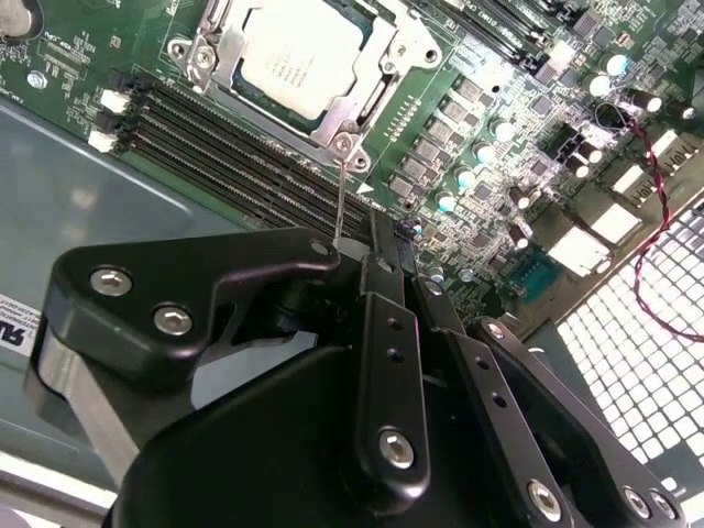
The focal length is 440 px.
What is the Euclidean distance between the surface at <657, 459> and the cpu cover at <380, 72>? A rough figure will do. 174 millimeters.
Is the surface at <268, 131> more remote from the camera than the surface at <44, 219>? True or false? True.
hey which is further back, the cpu cover at <380, 72> or the surface at <378, 309> The cpu cover at <380, 72>.
